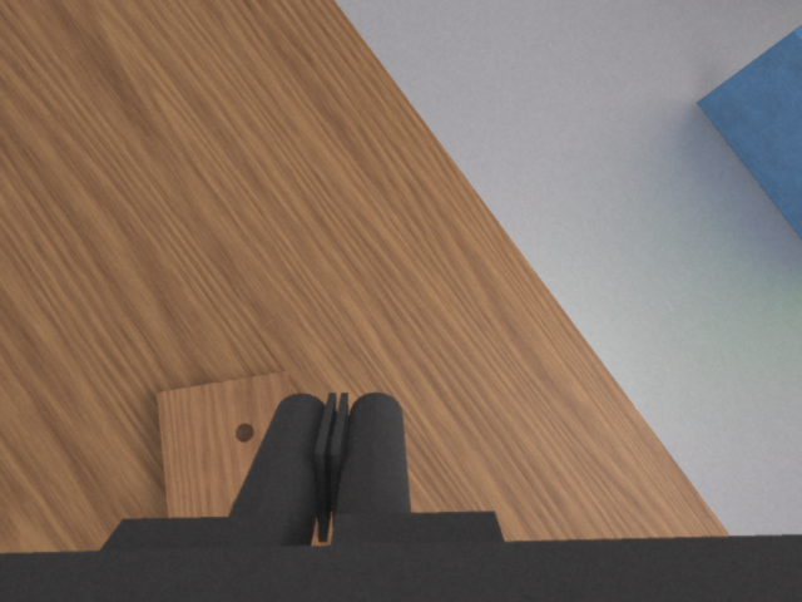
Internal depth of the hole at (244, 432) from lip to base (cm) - 0.7 centimetres
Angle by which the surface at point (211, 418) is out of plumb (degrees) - 90 degrees
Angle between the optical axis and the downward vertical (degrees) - 21 degrees
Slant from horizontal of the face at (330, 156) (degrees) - 0 degrees
